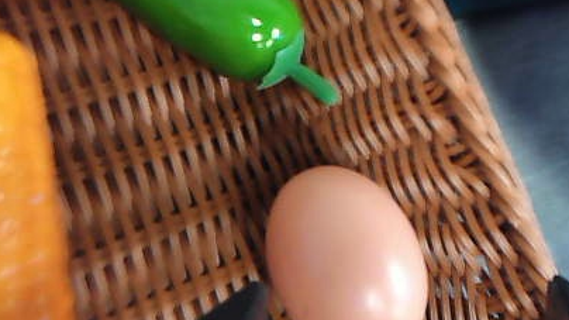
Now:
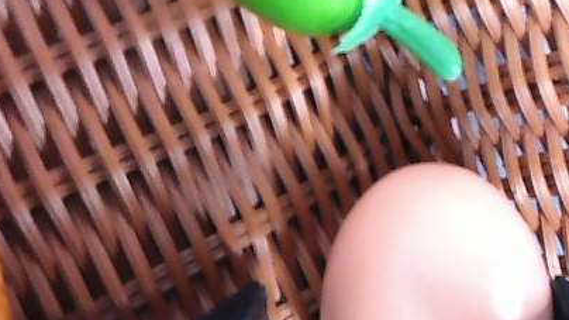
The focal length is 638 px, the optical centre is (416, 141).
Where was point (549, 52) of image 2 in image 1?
[394, 96]
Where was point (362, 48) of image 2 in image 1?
[280, 101]
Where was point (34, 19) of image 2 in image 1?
[73, 71]
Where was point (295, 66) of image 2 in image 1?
[235, 111]
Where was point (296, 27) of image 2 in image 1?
[235, 73]
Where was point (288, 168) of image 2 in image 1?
[228, 175]
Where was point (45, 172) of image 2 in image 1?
[73, 163]
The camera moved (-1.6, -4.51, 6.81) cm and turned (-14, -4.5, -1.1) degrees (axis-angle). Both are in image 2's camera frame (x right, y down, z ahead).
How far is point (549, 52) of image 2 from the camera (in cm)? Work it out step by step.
Same point in image 1: (394, 96)
Lens distortion: small
Without the rotation = (394, 96) rotated by (14, 4.5, 1.1) degrees = (447, -67)
Disparity in y = -67 - 52 = -119 px
Pixels from centre = -67 - 141 = -208 px
Depth = (focal length · move down - pixels from centre · move ahead) / disparity = (638 · (-4.51) - (-208) · 6.81) / (-119) = (-2877.38 - (-1416.48)) / (-119) = -1460.9 / (-119) = 12.3 cm
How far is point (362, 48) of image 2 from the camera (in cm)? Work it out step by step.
Same point in image 1: (280, 101)
Lens distortion: small
Without the rotation = (280, 101) rotated by (14, 4.5, 1.1) degrees = (329, -62)
Disparity in y = -62 - 48 = -110 px
Pixels from centre = -62 - 141 = -203 px
Depth = (focal length · move down - pixels from centre · move ahead) / disparity = (638 · (-4.51) - (-203) · 6.81) / (-110) = (-2877.38 - (-1382.43)) / (-110) = -1494.95 / (-110) = 13.6 cm
